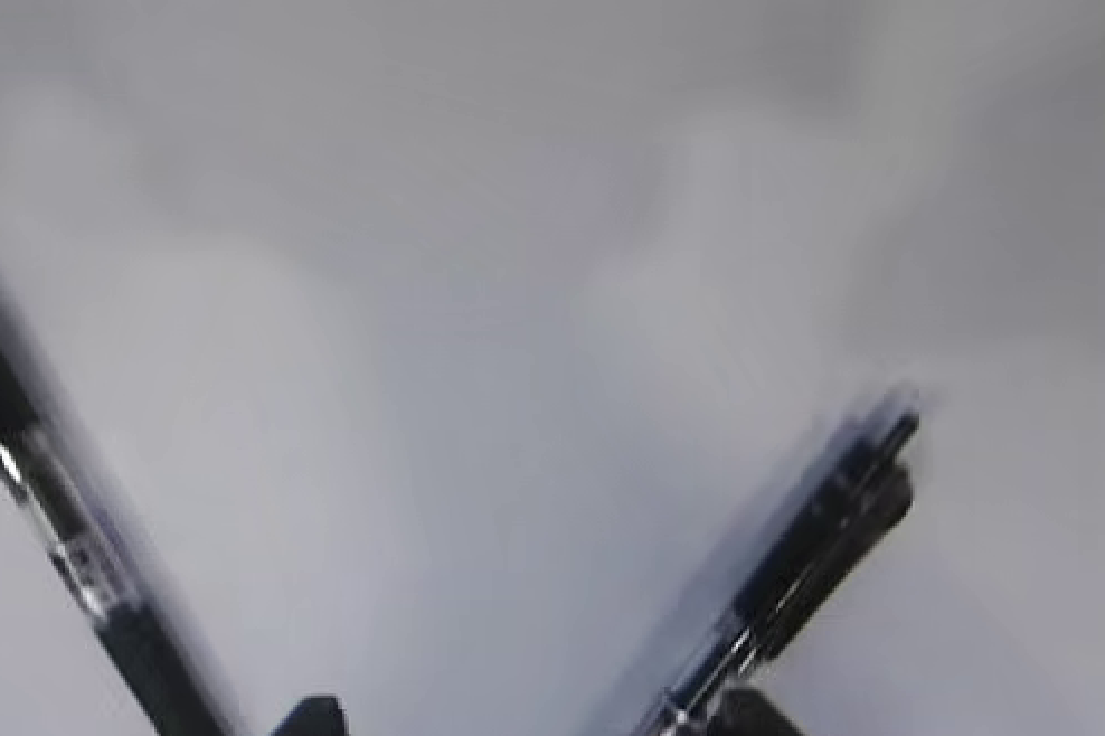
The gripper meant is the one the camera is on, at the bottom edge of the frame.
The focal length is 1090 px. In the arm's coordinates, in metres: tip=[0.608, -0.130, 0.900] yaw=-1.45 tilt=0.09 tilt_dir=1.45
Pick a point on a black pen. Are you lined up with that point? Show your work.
Black pen: pixel (862, 502)
Going straight down, the gripper lands at: (556, 418)
Offset right in the image: about 0.059 m
Offset up in the image: about -0.011 m
Image right, in the arm's axes = (cos(yaw), sin(yaw)) = (cos(-1.45), sin(-1.45)) = (0.121, -0.993)
Image up, in the arm's axes = (-sin(yaw), cos(yaw)) = (0.993, 0.121)
Move = offset right * image right + offset up * image up = 0.059 * (0.121, -0.993) + (-0.011) * (0.993, 0.121) = (-0.004, -0.060) m
New position = tip + move = (0.608, -0.130) + (-0.004, -0.060) = (0.604, -0.190) m
Distance to move = sqrt((-0.004)^2 + (-0.060)^2) = 0.060 m
Lined up (within 0.02 m)? 0.060 >= 0.02, so no
